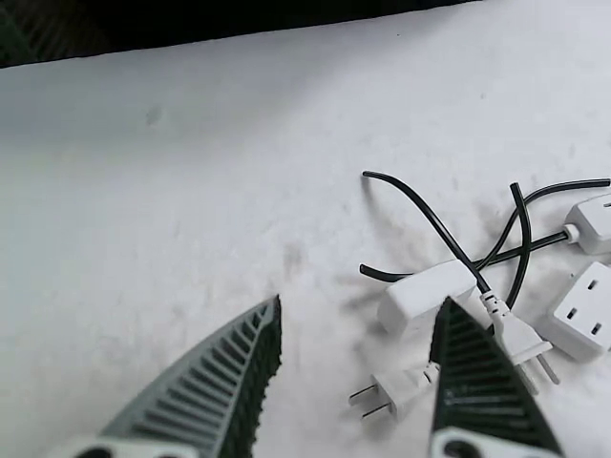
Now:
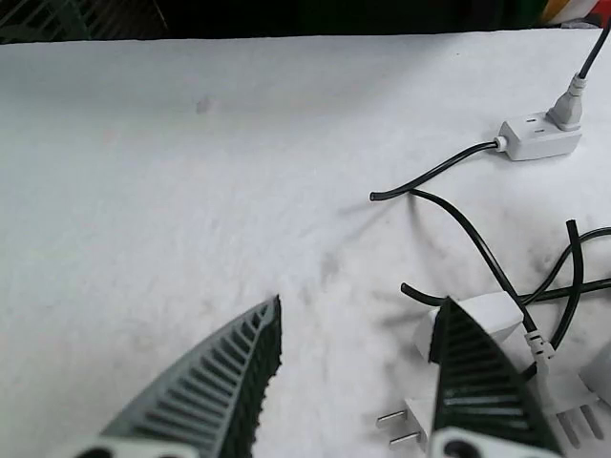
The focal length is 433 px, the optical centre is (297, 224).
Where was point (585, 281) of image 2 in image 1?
[533, 239]
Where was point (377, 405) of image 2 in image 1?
[348, 384]
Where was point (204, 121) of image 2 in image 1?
[156, 131]
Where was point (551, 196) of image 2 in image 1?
[496, 162]
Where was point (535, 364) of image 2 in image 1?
[492, 324]
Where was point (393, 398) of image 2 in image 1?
[363, 375]
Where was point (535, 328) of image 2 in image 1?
[488, 289]
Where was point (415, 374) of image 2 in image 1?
[382, 349]
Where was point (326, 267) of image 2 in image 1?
[289, 259]
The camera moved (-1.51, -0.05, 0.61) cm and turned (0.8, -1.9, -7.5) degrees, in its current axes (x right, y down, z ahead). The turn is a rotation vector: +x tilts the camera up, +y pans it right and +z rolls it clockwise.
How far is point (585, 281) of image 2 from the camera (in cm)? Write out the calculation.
Same point in image 1: (533, 239)
Lens distortion: small
Without the rotation = (533, 239) rotated by (-0.8, 1.9, 7.5) degrees = (548, 278)
Parallax in x = 548 − 585 = -37 px
Pixels from centre = 548 − 297 = 251 px
Depth = (focal length × move right − pixels from centre × move ahead) ÷ parallax = (433 × (-1.51) − 251 × 0.61) ÷ (-37) = (-653.83 − 153.11) ÷ (-37) = -806.94 ÷ (-37) = 21.8 cm
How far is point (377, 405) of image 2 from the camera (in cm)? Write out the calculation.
Same point in image 1: (348, 384)
Lens distortion: small
Without the rotation = (348, 384) rotated by (-0.8, 1.9, 7.5) degrees = (341, 398)
Parallax in x = 341 − 377 = -36 px
Pixels from centre = 341 − 297 = 44 px
Depth = (focal length × move right − pixels from centre × move ahead) ÷ parallax = (433 × (-1.51) − 44 × 0.61) ÷ (-36) = (-653.83 − 26.84) ÷ (-36) = -680.67 ÷ (-36) = 18.9 cm
